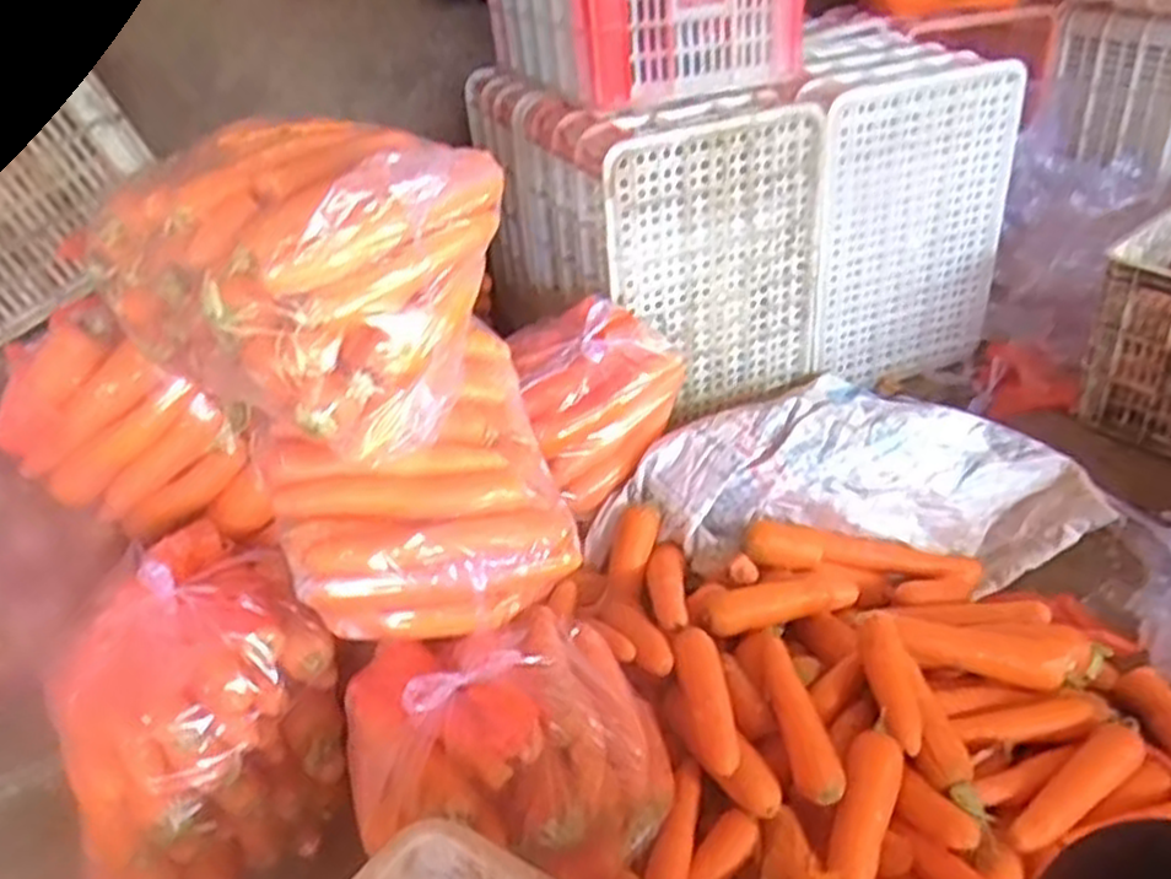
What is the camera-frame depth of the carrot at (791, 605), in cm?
103.7
